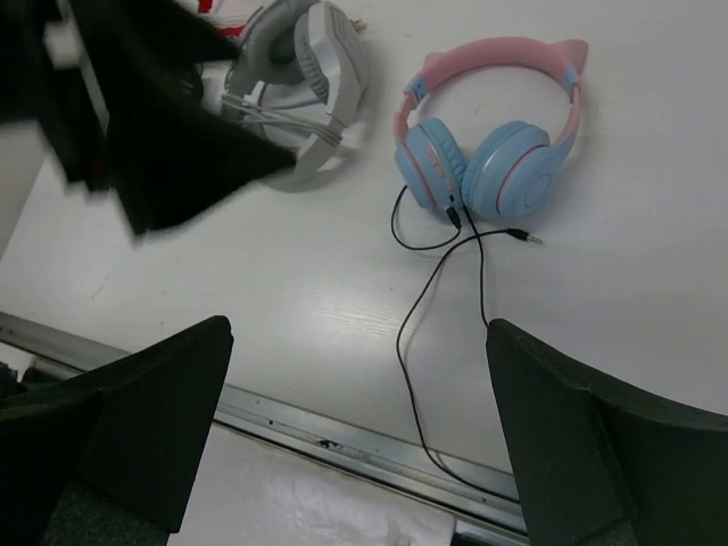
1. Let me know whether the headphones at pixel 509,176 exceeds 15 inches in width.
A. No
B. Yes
A. No
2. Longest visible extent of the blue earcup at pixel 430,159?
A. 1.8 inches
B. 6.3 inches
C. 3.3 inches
C. 3.3 inches
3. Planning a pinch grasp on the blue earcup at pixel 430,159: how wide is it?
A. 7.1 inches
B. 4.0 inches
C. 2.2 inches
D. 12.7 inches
C. 2.2 inches
